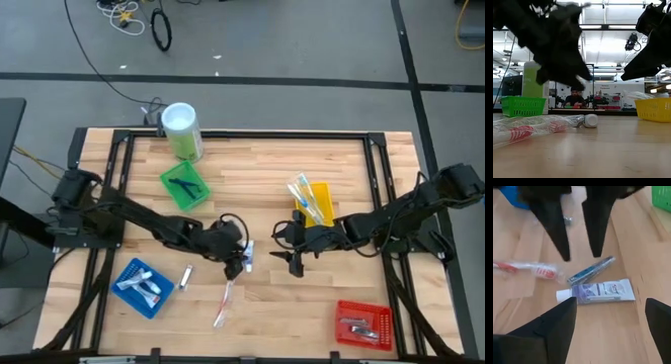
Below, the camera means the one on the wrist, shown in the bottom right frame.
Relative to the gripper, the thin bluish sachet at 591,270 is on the left.
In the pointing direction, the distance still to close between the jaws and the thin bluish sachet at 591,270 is 13 centimetres.
